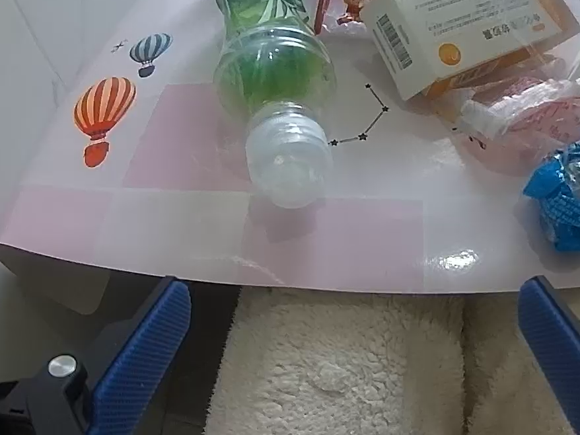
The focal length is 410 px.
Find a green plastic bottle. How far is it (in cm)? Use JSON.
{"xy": [273, 77], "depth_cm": 19.0}
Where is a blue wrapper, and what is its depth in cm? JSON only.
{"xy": [574, 184], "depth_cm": 16.3}
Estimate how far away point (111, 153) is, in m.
0.233
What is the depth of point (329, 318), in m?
0.186
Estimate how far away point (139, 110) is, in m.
0.256
